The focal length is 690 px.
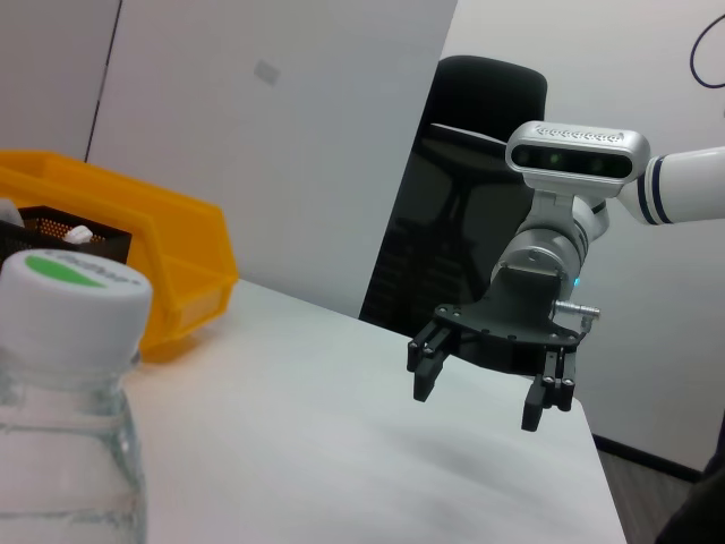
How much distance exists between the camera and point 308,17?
32.74 inches

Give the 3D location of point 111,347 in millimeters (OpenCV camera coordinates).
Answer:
(-54, 16, 154)

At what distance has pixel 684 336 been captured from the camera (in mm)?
2631

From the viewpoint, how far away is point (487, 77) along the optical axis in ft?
5.649

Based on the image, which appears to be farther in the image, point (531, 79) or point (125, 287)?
point (531, 79)

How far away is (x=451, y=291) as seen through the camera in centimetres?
171.0

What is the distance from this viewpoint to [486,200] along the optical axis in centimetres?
174.5

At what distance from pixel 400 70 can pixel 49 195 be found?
464 millimetres

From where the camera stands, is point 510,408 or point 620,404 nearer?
point 510,408

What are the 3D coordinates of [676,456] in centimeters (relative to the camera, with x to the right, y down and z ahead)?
(126.4, 71.4, 273.6)

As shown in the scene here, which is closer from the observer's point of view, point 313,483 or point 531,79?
point 313,483

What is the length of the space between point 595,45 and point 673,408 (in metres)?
1.404

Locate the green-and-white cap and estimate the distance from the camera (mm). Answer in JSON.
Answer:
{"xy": [70, 302], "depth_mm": 146}

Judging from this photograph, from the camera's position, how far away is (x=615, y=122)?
240.9 centimetres

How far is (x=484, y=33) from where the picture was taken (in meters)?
2.383

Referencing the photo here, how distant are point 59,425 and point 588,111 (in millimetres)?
2493

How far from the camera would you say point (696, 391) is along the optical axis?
2.676 m

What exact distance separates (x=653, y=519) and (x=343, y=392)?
217.4cm
